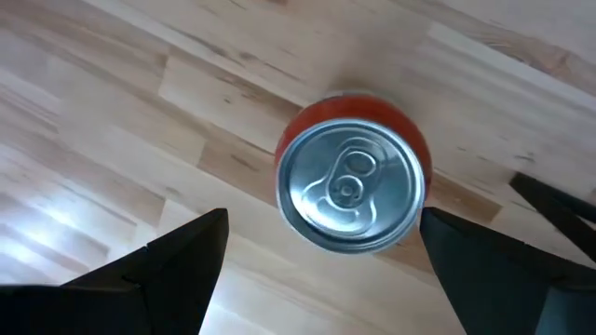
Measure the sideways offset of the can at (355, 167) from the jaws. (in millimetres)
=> right by 10 mm
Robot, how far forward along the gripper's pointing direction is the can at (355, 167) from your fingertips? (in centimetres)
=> 0.9 cm
